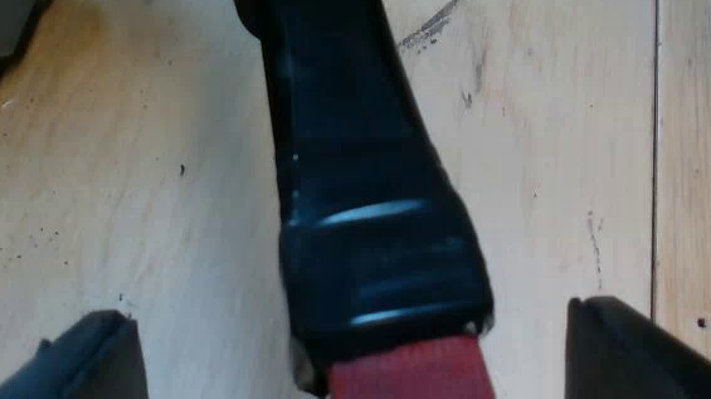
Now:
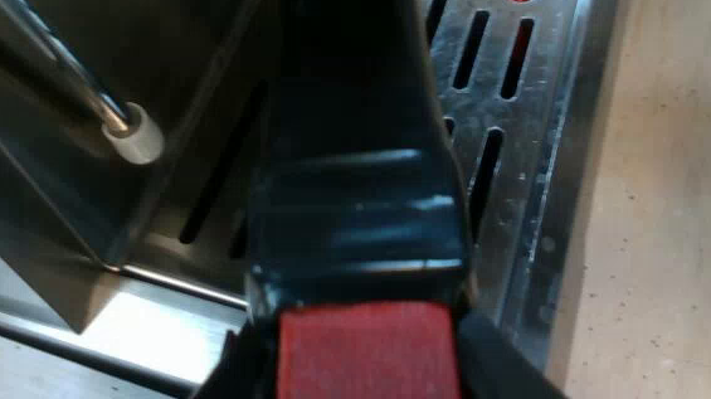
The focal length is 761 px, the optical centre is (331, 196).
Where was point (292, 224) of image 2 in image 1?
moved
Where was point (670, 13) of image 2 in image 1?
[49, 124]
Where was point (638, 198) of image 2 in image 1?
out of view
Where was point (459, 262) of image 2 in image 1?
on the gripper
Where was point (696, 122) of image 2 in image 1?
[42, 269]
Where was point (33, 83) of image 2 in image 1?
out of view
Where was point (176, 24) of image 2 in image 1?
out of view
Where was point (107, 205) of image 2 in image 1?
out of view
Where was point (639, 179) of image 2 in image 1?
out of view
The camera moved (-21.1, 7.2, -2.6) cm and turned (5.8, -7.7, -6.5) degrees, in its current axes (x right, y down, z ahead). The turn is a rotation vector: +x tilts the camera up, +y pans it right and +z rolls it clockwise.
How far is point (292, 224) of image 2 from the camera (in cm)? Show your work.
In image 1: it moved, so can't triangulate
Estimated depth ≈ 9.1 cm
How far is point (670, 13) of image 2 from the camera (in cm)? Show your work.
In image 1: (49, 124)
Lens distortion: small
Corrected for the turn = (49, 124) rotated by (-5.8, 7.7, 6.5) degrees = (167, 178)
Parallax in x = 167 - 670 = -503 px
Pixels from centre = 167 - 331 = -164 px
Depth = (focal length * move right - pixels from centre * move ahead) / parallax = (761 * (-21.1) - (-164) * (-2.6)) / (-503) = (-16057.1 - 426.4) / (-503) = -16483.5 / (-503) = 32.8 cm
